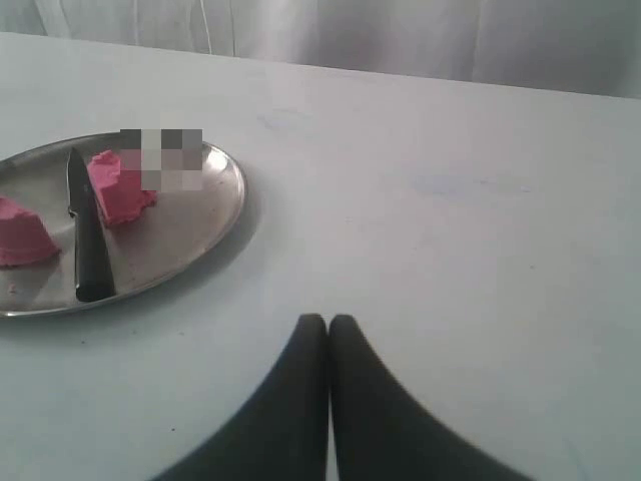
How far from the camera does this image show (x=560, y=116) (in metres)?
0.617

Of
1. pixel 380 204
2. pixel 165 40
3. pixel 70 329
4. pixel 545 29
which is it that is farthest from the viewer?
pixel 165 40

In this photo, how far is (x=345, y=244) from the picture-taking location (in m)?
0.407

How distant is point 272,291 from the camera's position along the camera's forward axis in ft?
1.188

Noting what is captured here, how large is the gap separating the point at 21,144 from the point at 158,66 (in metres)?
0.273

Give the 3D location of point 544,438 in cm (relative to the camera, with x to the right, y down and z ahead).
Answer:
(12.0, 11.9, 26.7)

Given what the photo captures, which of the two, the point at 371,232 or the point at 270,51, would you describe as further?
the point at 270,51

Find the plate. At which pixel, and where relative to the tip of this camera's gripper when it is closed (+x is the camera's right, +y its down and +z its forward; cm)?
(215, 205), offset (-9.2, -4.1, 32.0)

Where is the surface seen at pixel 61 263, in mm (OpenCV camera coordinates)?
(-198, 36, 382)

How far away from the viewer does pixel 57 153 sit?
19.56 inches

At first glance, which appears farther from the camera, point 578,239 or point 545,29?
point 545,29

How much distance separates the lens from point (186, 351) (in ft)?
1.035

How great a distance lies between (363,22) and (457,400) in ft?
2.093

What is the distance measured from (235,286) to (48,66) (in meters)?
0.581

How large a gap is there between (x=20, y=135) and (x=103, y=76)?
19.3 centimetres

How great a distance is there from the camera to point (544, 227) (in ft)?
1.393

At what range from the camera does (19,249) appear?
1.246 feet

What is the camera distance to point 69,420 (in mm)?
275
